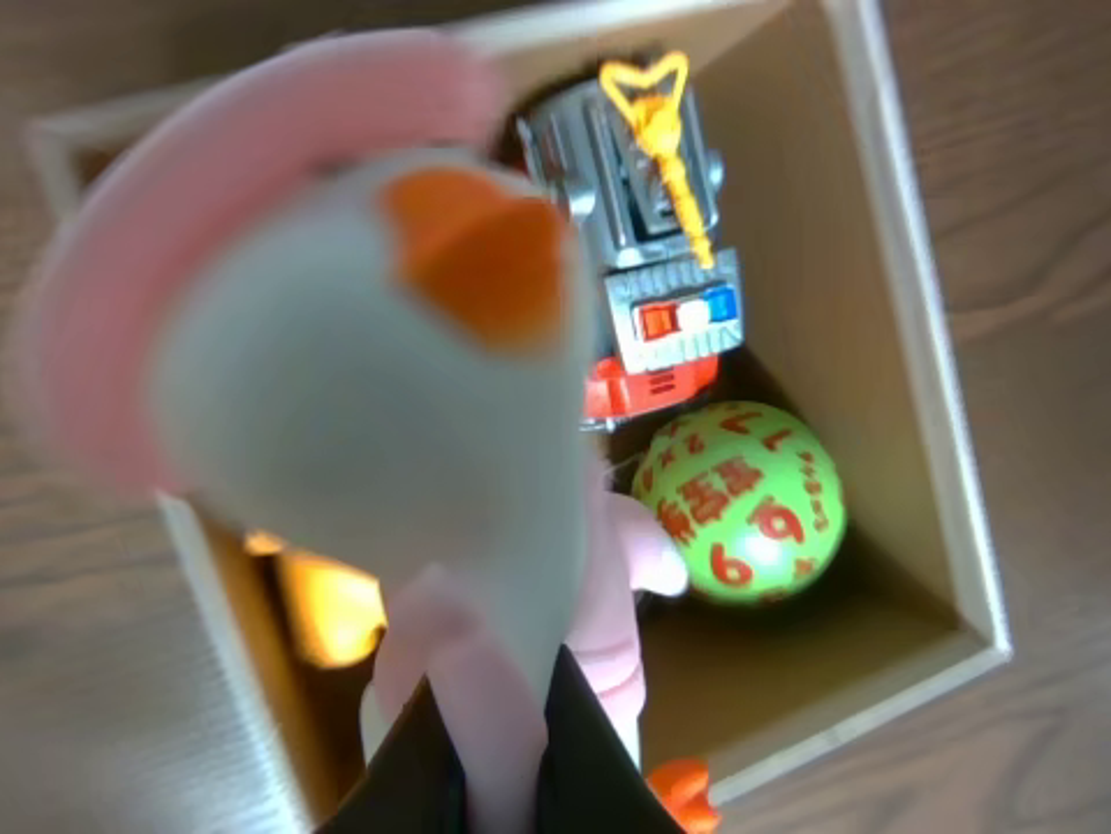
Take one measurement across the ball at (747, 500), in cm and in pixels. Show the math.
True span ≈ 6.0 cm
Endpoints: (692, 416), (803, 587)
Span in pixels = √((803 − 692)² + (587 − 416)²) = 204 px
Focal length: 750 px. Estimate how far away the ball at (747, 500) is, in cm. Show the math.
Distance from the camera = focal length × true span ÷ span in pixels = 750 × 6.0 ÷ 204 = 22.1 cm
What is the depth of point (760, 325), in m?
0.25
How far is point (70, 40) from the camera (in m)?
0.23
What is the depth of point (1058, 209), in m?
0.33
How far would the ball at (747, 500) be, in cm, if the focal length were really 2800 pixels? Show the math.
Distance from the camera = focal length × true span ÷ span in pixels = 2800 × 6.0 ÷ 204 = 82.4 cm
